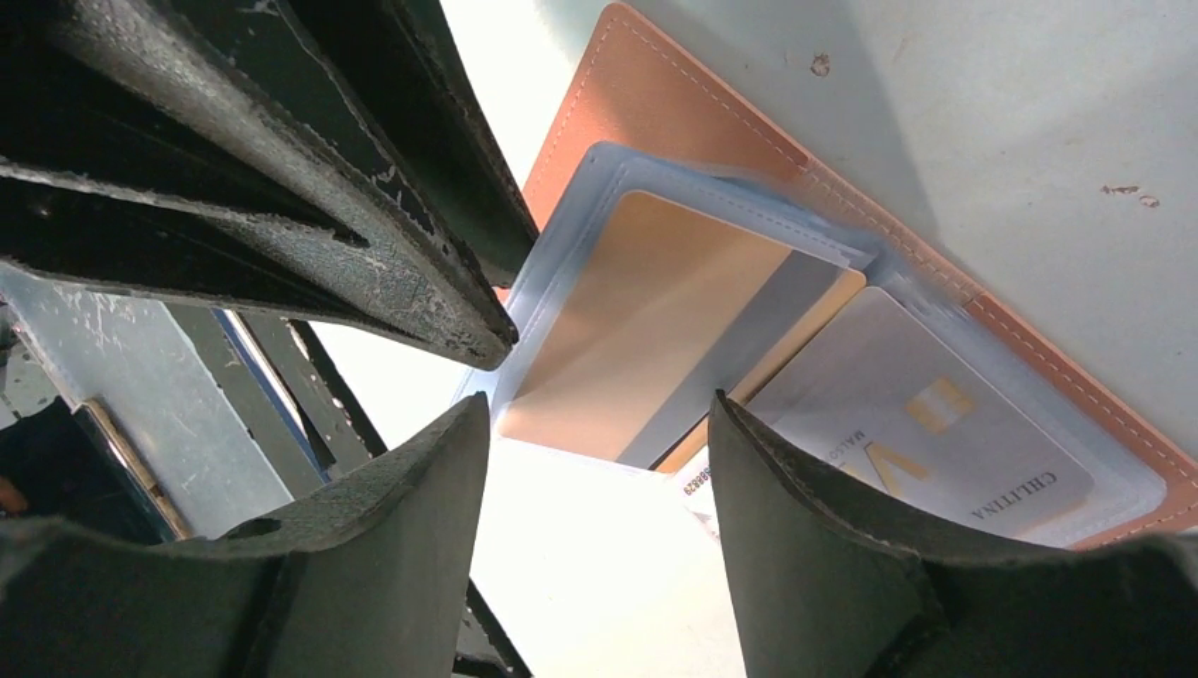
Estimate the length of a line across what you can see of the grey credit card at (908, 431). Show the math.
Real size ~ 5.8 cm
Edge pixels: (809, 343), (1022, 532)
Size in pixels = sqrt((1022 - 809)**2 + (532 - 343)**2) = 285 px
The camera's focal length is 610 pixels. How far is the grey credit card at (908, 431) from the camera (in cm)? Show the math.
Depth = focal length * real size / size in pixels = 610 * 5.8 / 285 = 12.4 cm
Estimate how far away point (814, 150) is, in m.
0.129
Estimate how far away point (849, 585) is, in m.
0.066
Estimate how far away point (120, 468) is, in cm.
57.3
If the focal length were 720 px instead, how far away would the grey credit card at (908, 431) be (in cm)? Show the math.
Depth = focal length * real size / size in pixels = 720 * 5.8 / 285 = 14.7 cm
